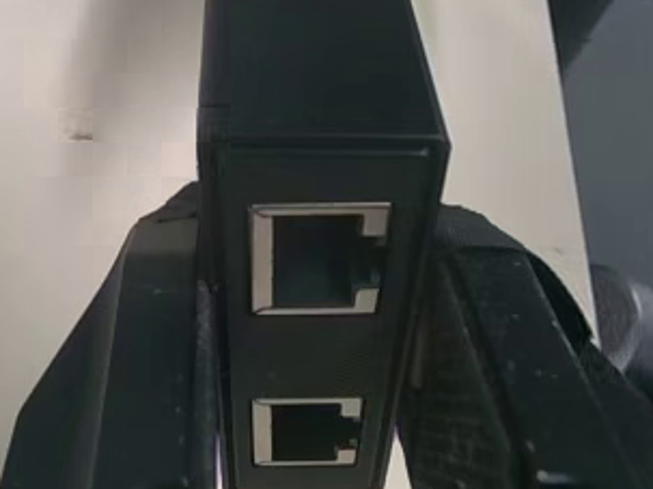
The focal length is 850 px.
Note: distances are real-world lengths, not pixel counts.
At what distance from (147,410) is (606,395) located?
0.035 metres

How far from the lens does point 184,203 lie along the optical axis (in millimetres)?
91

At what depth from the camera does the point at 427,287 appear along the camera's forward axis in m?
0.082

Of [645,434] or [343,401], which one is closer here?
[645,434]

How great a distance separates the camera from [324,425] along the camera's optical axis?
9.2 cm

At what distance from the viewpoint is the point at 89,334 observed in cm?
7.1

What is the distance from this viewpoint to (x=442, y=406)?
78mm

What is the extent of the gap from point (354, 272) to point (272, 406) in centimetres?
2.0

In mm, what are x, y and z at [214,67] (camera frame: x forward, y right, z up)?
(78, -10, 17)

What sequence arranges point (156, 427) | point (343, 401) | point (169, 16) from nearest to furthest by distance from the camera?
1. point (156, 427)
2. point (343, 401)
3. point (169, 16)

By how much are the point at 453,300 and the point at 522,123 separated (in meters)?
0.236

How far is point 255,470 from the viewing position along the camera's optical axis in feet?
0.317

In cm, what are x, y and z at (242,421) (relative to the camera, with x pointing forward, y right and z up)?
(9.1, -0.9, -1.8)

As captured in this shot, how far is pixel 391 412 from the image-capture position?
91 mm

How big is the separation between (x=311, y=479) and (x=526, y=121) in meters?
0.226

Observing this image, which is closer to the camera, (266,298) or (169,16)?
(266,298)

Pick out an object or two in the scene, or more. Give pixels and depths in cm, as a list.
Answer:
- small black box [317, 166]: 7.2 cm

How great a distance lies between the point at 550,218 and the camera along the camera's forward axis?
10.98 inches
